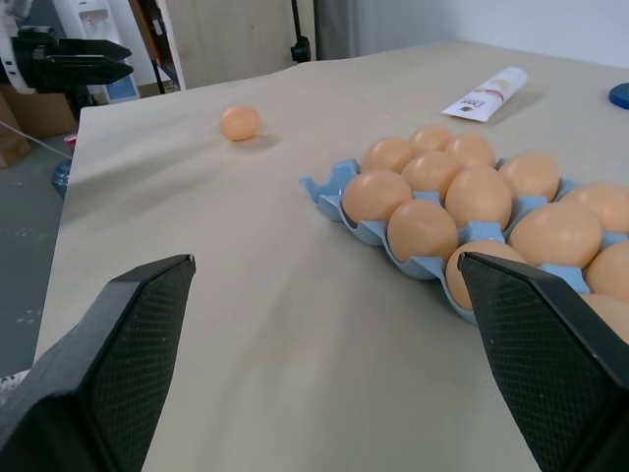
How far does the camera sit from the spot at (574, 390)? about 6.1 centimetres
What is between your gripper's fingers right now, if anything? Nothing, they're empty
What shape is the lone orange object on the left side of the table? Round, like a ball
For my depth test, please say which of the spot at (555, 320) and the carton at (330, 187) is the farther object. the carton at (330, 187)
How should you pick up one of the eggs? Gently, with a light grip
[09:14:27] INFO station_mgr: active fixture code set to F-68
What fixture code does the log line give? F-68
